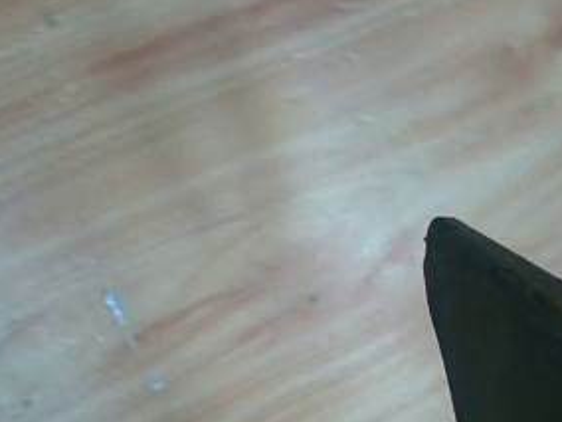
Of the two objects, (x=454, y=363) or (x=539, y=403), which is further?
(x=454, y=363)

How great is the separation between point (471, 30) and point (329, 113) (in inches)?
2.34

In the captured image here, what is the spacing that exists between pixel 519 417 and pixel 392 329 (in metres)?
0.185

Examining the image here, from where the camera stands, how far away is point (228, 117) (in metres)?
0.271

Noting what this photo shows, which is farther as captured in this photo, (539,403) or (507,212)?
(507,212)

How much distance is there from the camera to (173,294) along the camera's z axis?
0.280 meters

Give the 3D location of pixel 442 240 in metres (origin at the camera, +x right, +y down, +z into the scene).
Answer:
(0.029, 0.005, 0.143)

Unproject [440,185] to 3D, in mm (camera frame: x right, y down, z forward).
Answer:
(58, -10, 285)

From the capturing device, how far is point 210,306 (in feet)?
0.927

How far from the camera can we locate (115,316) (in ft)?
0.914

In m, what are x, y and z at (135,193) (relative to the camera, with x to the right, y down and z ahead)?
(-0.052, -0.006, 0.271)

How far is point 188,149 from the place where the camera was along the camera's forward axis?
10.66 inches

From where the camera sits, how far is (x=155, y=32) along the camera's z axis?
0.262 meters

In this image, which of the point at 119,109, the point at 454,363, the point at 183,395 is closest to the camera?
the point at 454,363

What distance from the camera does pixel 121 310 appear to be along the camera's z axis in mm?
278

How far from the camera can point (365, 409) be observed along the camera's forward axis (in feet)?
0.976

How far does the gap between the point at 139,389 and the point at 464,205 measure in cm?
13.6

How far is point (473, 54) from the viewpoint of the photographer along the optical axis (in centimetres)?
27.8

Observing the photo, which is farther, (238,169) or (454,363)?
(238,169)

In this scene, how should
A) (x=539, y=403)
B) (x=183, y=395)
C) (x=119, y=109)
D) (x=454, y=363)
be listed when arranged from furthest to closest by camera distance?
1. (x=183, y=395)
2. (x=119, y=109)
3. (x=454, y=363)
4. (x=539, y=403)

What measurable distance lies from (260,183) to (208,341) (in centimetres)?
6.1

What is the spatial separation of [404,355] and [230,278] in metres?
0.072

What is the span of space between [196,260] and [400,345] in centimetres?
8.2
